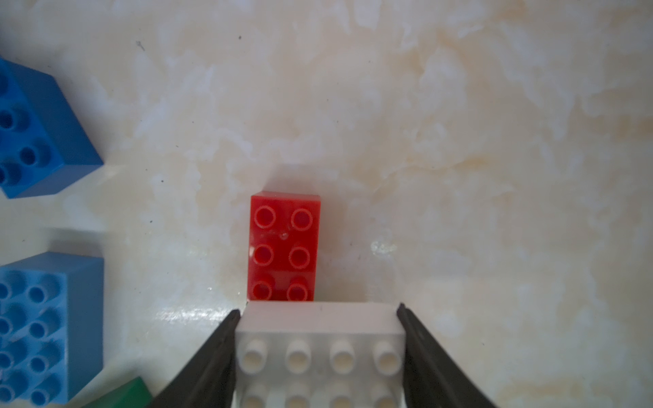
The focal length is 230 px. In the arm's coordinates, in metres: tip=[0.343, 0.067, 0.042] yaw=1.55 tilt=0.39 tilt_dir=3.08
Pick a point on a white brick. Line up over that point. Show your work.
White brick: at (319, 339)
Where the gripper would land: (321, 327)
Offset right in the picture ≈ -0.001 m
Offset up in the picture ≈ 0.010 m, ignoring height (the point only appears below the landing spot because of the viewpoint)
Picture right, in the arm's axes = (cos(yaw), sin(yaw)) = (cos(1.55), sin(1.55)) = (0.021, 1.000)
Picture up, in the arm's axes = (-sin(yaw), cos(yaw)) = (-1.000, 0.021)
Move = offset right × picture right + offset up × picture up = -0.001 × (0.021, 1.000) + 0.010 × (-1.000, 0.021) = (-0.010, -0.001) m
New position = tip + move = (0.343, 0.067) + (-0.010, -0.001) = (0.333, 0.066) m
Distance to move = √((-0.010)² + (-0.001)²) = 0.010 m
Already lined up (within 0.02 m)? 0.010 < 0.02, so yes
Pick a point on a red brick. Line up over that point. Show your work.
Red brick: at (284, 247)
Where the gripper would land: (321, 327)
Offset right in the picture ≈ -0.017 m
Offset up in the picture ≈ 0.030 m
Picture right, in the arm's axes = (cos(yaw), sin(yaw)) = (cos(1.55), sin(1.55)) = (0.021, 1.000)
Picture up, in the arm's axes = (-sin(yaw), cos(yaw)) = (-1.000, 0.021)
Move = offset right × picture right + offset up × picture up = -0.017 × (0.021, 1.000) + 0.030 × (-1.000, 0.021) = (-0.030, -0.016) m
New position = tip + move = (0.343, 0.067) + (-0.030, -0.016) = (0.313, 0.051) m
Distance to move = √((-0.030)² + (-0.016)²) = 0.034 m
Already lined up (within 0.02 m)? 0.034 ≥ 0.02, so no
